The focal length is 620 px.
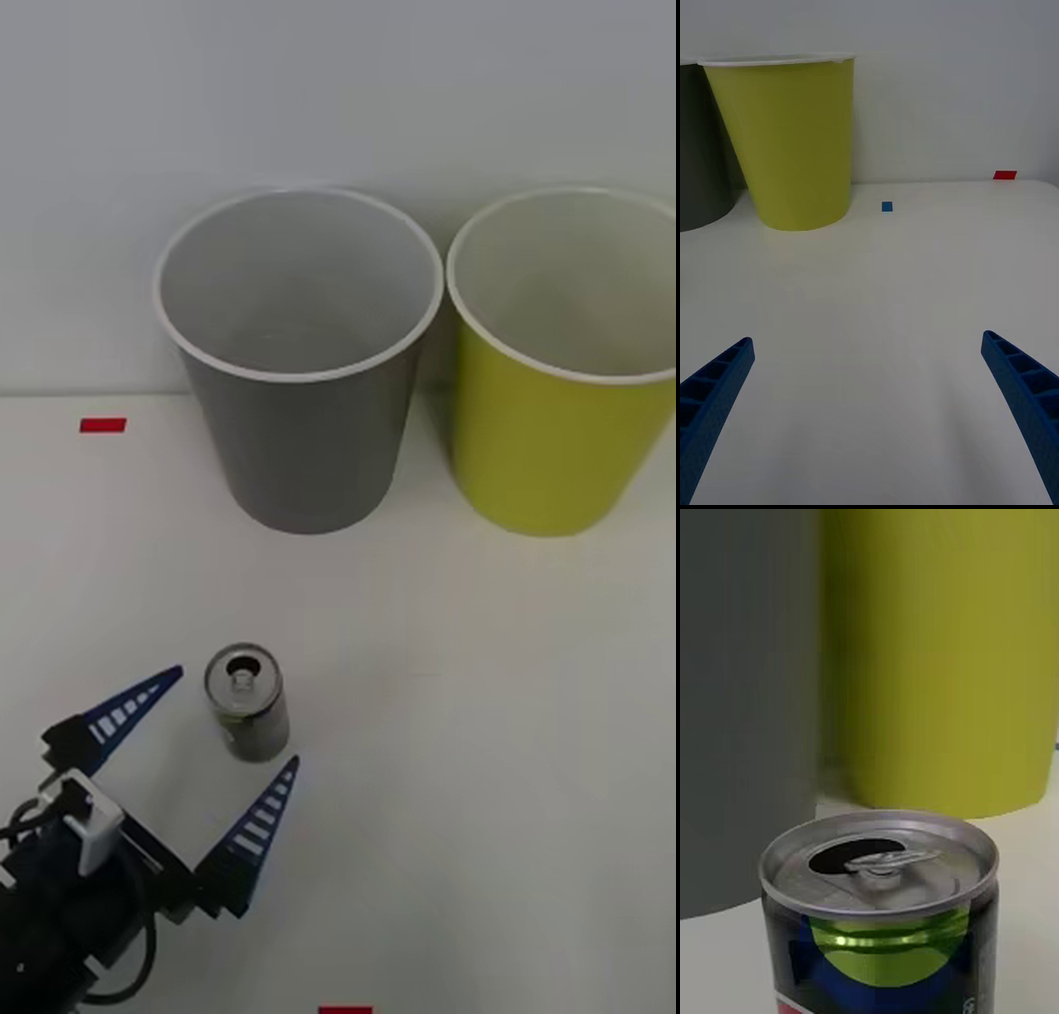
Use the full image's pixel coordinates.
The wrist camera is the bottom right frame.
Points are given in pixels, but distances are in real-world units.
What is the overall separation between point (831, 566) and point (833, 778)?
0.596 feet

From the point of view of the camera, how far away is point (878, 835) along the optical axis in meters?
0.15

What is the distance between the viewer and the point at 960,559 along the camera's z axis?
37.1 centimetres

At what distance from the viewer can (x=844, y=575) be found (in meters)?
0.40

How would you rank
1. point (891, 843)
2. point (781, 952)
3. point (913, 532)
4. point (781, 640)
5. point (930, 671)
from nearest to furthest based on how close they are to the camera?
point (781, 952) < point (891, 843) < point (781, 640) < point (913, 532) < point (930, 671)

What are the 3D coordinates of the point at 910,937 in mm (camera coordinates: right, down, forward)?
(8, 33, 113)

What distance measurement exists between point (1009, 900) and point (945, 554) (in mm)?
199

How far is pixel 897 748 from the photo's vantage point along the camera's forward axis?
42.6 cm

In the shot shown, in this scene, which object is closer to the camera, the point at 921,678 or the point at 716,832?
the point at 716,832

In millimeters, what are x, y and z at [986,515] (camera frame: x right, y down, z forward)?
(65, -134, 363)

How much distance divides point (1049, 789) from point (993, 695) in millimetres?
116

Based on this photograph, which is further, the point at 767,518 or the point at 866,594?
the point at 866,594

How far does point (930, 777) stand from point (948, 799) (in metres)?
0.02

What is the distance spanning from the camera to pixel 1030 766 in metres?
0.44

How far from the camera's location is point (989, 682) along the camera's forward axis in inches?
15.78

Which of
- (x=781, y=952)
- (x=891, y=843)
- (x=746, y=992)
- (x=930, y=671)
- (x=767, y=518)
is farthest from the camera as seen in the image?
(x=930, y=671)

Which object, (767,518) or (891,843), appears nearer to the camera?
(891,843)

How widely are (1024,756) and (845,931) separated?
0.34 metres

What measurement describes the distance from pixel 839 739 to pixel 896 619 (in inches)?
4.60

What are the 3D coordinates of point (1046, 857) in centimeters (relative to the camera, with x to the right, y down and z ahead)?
(10.8, 5.8, 36.6)

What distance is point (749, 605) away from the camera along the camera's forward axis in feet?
0.96

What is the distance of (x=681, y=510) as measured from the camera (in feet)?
0.86

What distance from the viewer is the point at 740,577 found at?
28.5 centimetres
